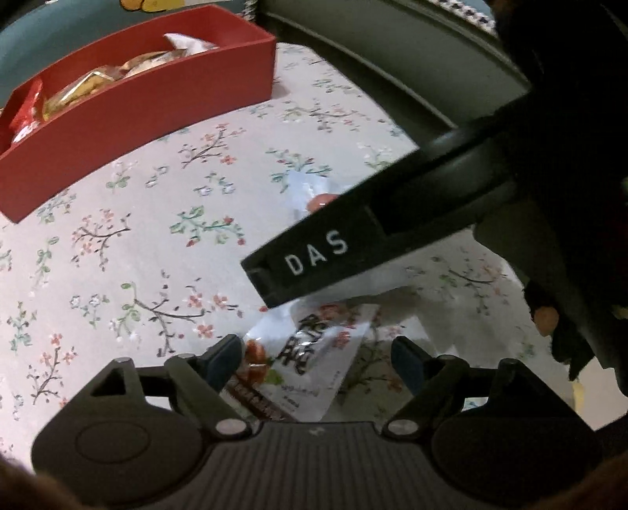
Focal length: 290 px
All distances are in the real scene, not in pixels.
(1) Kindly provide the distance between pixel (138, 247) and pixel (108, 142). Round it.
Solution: That's roughly 0.10 m.
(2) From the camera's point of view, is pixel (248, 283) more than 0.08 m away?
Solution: Yes
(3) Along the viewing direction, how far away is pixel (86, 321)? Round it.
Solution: 0.15 m.
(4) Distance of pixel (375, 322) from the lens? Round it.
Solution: The camera is 0.18 m from pixel (375, 322).
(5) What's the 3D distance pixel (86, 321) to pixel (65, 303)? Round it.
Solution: Estimated: 0.03 m.
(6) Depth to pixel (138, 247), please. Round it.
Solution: 0.17 m.
